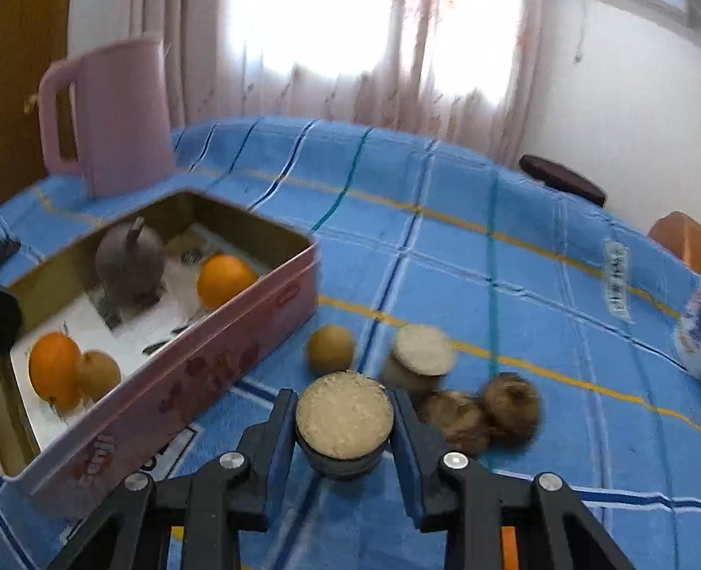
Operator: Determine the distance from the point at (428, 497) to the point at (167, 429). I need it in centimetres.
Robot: 11.7 cm
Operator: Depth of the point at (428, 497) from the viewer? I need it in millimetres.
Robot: 64 mm
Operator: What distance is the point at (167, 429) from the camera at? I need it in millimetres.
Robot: 119 mm
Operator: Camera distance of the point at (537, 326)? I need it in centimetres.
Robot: 20.9 cm
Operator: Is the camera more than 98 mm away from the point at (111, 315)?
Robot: Yes
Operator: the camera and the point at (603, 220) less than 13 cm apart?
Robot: No
